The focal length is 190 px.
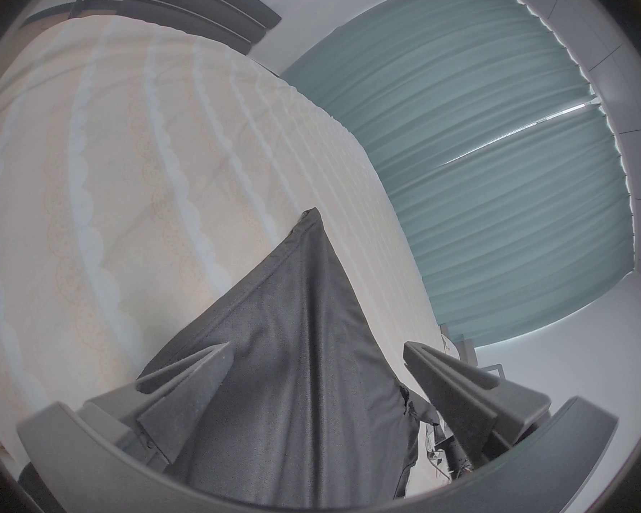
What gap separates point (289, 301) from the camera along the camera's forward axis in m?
0.181

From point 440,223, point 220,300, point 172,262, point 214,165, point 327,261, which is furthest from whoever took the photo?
point 440,223

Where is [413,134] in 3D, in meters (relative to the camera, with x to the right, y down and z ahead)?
(0.713, -0.931, 1.188)

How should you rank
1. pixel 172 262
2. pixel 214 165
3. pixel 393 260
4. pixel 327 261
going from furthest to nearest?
pixel 393 260, pixel 327 261, pixel 214 165, pixel 172 262

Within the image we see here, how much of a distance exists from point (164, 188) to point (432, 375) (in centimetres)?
20.6

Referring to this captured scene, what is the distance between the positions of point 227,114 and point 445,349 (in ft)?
5.391

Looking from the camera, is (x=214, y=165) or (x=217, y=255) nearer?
(x=217, y=255)

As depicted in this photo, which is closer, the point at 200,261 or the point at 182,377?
the point at 182,377

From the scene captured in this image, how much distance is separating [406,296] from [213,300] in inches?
24.66

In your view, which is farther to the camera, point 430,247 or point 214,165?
point 430,247

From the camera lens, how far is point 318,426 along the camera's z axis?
145 mm

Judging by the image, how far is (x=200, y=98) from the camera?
0.545 feet

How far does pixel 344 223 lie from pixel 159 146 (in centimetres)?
32.3

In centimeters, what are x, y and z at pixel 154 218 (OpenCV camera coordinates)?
(-11.9, -2.7, 10.4)

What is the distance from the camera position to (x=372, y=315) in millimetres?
338

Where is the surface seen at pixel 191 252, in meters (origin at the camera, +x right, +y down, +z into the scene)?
(-0.096, -0.003, 0.122)

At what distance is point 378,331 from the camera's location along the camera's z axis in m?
0.335

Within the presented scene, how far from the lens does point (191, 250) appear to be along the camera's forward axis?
4.83 inches

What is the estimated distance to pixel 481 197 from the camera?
1.095 m

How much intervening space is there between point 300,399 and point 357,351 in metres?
0.124

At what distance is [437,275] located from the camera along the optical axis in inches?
55.68

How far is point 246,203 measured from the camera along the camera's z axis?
7.22 inches

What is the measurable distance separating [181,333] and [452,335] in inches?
83.53
